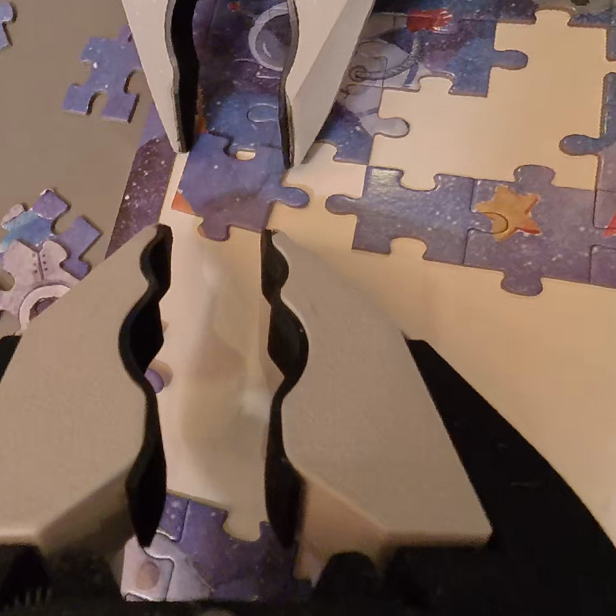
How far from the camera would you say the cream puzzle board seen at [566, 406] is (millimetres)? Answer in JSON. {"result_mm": 150}
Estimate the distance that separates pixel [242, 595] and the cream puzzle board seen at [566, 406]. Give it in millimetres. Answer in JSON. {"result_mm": 98}
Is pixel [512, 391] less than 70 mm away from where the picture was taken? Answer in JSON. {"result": false}
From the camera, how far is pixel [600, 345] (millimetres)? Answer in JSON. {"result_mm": 153}
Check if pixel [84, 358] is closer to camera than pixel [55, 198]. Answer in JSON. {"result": true}
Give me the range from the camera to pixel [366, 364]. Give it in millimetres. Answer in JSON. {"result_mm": 93}
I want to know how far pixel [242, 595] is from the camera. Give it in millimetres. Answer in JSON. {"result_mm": 139}
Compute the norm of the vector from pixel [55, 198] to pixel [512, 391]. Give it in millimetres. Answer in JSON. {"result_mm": 153}
